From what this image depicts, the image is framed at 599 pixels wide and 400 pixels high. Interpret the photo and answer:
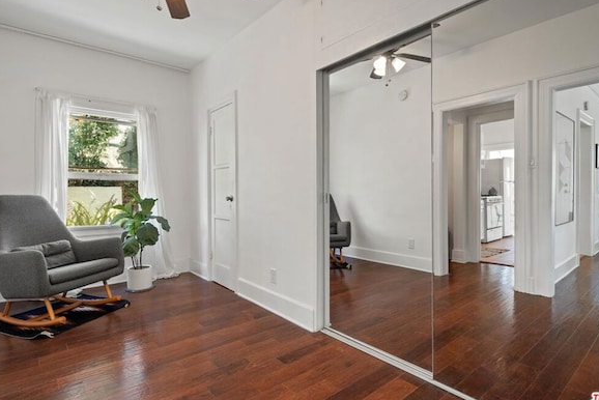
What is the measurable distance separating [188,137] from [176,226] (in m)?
1.20

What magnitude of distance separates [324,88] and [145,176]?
8.80 feet

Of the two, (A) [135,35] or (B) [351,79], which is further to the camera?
(A) [135,35]

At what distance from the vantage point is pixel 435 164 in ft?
6.65

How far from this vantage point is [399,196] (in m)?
2.41

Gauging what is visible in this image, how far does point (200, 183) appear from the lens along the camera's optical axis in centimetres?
425

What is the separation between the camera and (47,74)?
3.58 meters

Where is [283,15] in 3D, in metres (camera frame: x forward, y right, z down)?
(2.85, -0.13, -1.56)

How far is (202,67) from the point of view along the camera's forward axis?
4.18 m

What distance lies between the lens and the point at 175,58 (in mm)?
4082

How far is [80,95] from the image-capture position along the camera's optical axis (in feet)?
12.3

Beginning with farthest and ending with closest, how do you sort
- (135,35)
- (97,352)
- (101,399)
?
(135,35) → (97,352) → (101,399)

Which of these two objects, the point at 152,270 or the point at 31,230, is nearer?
the point at 31,230

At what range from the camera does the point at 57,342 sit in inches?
94.1

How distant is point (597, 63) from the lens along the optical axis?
57.1 inches

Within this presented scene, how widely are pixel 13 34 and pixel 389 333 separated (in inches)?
175

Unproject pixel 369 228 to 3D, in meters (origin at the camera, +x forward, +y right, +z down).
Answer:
(2.72, 0.58, 0.24)

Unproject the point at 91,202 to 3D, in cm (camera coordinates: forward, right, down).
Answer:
(392, -240, 3)

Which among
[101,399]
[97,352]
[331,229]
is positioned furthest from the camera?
[331,229]

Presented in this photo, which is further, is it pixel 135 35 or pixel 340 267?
pixel 135 35

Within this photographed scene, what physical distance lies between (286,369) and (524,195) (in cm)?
163

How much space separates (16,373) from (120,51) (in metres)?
3.35

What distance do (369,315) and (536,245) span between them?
4.22 ft
